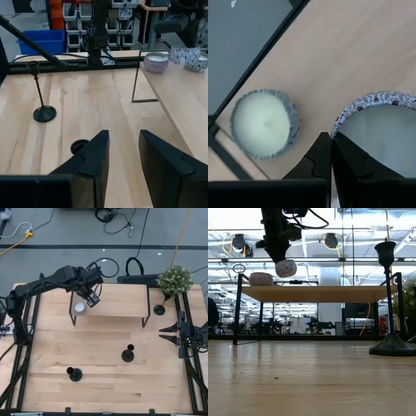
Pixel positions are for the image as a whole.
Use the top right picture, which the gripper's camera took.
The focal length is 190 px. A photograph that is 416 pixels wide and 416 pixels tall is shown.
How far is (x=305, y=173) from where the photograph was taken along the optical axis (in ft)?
0.198

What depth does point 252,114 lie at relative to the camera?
162 mm

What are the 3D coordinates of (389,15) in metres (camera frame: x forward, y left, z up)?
(0.175, -0.072, 0.082)

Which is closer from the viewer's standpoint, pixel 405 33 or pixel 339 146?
pixel 339 146

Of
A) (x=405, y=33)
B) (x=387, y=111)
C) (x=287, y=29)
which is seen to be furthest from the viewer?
(x=287, y=29)

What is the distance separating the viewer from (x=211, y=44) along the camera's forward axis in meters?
1.239

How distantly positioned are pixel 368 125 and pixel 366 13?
122 mm

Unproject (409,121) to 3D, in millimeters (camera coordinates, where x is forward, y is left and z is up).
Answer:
(106, -55, -10)

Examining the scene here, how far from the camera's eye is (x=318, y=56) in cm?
18.7

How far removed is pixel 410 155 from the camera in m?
0.109

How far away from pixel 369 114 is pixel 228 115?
147mm

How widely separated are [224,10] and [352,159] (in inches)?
51.88

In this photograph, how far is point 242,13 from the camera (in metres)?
1.027

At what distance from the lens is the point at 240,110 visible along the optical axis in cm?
16.5

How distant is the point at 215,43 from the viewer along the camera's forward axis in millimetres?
1207

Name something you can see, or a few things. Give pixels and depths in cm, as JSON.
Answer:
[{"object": "patterned candle tin", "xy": [394, 136], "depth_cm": 11.0}]

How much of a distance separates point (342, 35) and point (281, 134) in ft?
0.364

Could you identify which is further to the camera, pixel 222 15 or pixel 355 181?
pixel 222 15
